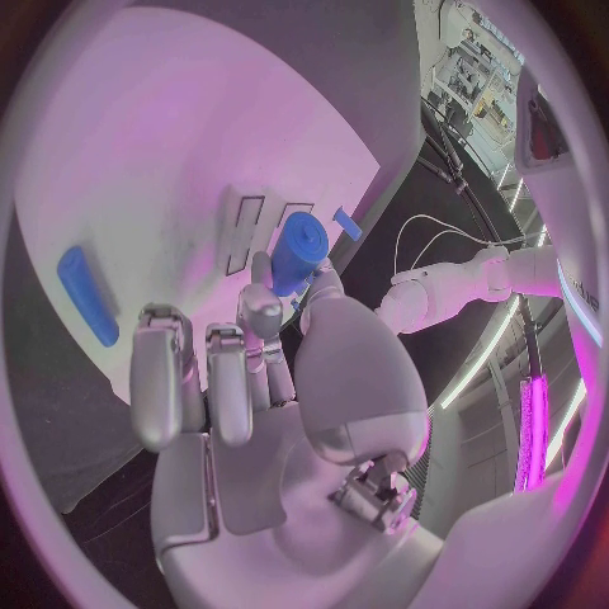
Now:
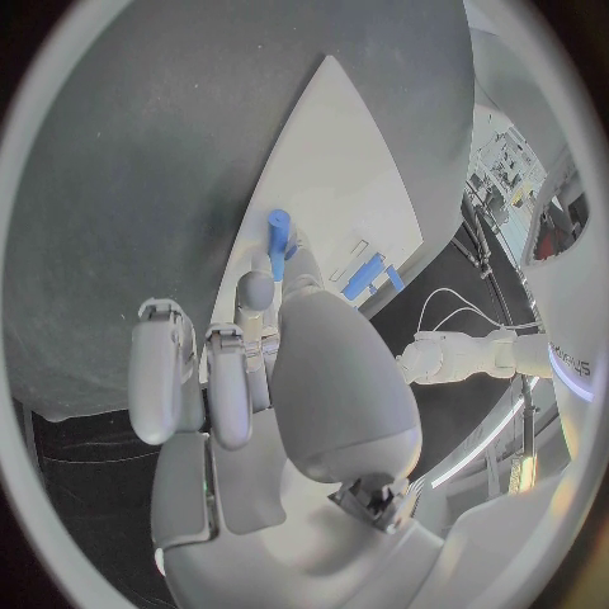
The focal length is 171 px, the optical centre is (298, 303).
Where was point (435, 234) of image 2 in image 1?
[394, 156]
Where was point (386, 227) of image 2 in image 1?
[301, 165]
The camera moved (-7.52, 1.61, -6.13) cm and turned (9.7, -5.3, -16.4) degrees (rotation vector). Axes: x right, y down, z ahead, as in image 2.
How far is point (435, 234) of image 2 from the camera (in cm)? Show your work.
Match in image 1: (394, 156)
Lens distortion: too large to triangulate
Depth by eye ≈ 33.8 cm
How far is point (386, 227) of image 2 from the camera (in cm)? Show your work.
Match in image 1: (301, 165)
Lens distortion: too large to triangulate
Depth by eye ≈ 19.0 cm
